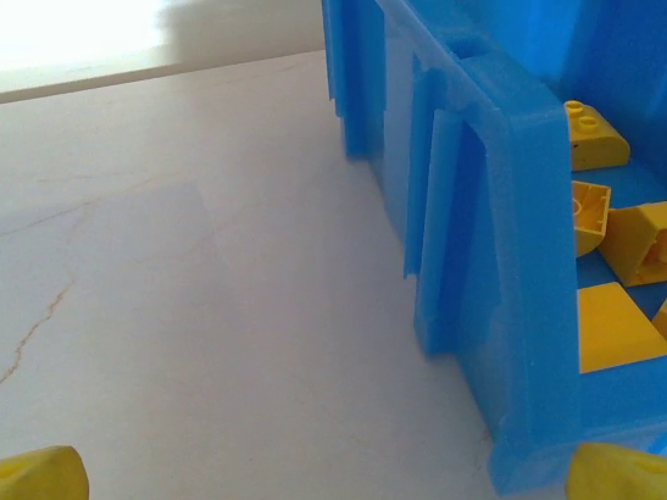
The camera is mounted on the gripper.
Straight-line range from the fingertips to the yellow lego located at (652, 240): 0.152 metres.
